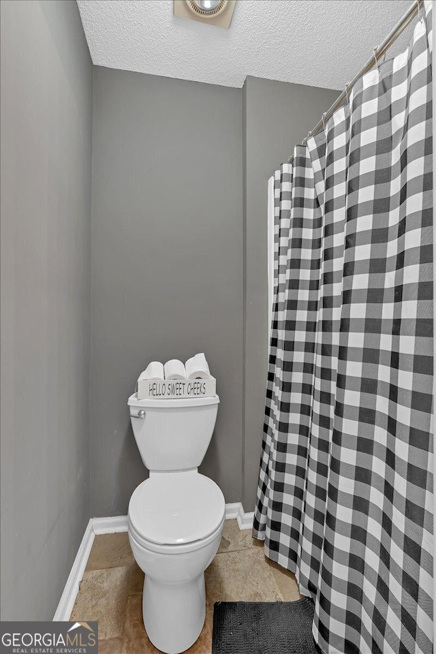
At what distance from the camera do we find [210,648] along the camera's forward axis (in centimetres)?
115

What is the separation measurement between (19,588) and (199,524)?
1.76 ft

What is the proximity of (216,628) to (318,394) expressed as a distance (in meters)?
0.95

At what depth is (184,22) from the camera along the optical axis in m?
1.48

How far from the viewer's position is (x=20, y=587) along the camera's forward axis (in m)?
0.89

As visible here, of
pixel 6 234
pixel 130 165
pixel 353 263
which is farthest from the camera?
pixel 130 165

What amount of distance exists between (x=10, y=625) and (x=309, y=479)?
1029 millimetres

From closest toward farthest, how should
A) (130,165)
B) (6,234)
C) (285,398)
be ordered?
1. (6,234)
2. (285,398)
3. (130,165)

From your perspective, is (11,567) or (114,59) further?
(114,59)

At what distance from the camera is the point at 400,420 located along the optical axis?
88 cm

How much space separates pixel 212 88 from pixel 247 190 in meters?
0.65

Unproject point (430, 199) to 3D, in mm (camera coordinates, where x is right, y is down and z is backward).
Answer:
(539, -324, -822)

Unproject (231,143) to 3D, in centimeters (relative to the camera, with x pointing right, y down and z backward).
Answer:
(8, -106, -188)

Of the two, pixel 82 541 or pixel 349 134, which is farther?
pixel 82 541

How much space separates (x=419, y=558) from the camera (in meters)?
0.80

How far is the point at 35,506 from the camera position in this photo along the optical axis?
3.24 ft

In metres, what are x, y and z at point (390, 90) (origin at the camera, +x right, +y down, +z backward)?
(0.51, -0.71, -0.97)

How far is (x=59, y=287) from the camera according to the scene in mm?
1227

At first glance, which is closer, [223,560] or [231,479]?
[223,560]

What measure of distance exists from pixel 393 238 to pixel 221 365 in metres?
1.14

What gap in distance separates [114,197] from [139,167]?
220 mm

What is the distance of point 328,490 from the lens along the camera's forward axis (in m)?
1.09

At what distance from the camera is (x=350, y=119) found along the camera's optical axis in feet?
3.62
